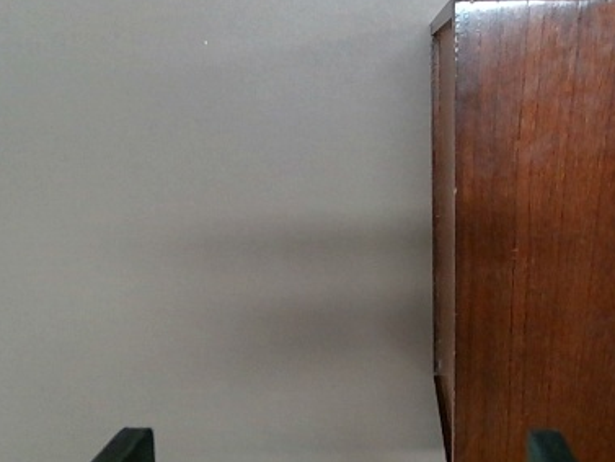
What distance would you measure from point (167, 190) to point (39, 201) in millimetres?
122

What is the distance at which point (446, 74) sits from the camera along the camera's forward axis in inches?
16.97

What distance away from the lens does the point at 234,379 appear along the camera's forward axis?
2.119 feet

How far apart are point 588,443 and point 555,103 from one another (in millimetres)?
223

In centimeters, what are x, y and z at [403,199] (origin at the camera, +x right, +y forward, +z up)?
(9.1, 58.5, 2.9)

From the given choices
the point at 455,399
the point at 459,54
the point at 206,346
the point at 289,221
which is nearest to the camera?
the point at 459,54

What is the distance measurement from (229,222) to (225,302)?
80mm

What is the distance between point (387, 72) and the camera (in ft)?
1.839

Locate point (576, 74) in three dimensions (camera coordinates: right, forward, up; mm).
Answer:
(155, 347, 91)

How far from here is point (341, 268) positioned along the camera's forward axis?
60.7 cm

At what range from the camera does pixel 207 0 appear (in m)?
0.564

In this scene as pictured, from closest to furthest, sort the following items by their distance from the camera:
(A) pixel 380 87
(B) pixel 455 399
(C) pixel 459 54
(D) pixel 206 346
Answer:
1. (C) pixel 459 54
2. (B) pixel 455 399
3. (A) pixel 380 87
4. (D) pixel 206 346

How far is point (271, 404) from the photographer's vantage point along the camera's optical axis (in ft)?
2.125

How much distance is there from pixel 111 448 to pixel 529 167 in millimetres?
290

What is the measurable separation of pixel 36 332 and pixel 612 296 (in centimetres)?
53.8

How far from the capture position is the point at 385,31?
1.813ft

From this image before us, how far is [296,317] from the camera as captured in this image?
0.623 metres

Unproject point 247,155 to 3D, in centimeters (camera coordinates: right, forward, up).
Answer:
(-5.4, 59.3, 7.0)

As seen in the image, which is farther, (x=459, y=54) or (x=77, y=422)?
(x=77, y=422)

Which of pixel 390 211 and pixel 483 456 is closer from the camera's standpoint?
pixel 483 456

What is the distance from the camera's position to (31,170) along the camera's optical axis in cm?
61.9

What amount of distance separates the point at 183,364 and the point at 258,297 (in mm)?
104

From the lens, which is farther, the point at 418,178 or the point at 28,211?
the point at 28,211
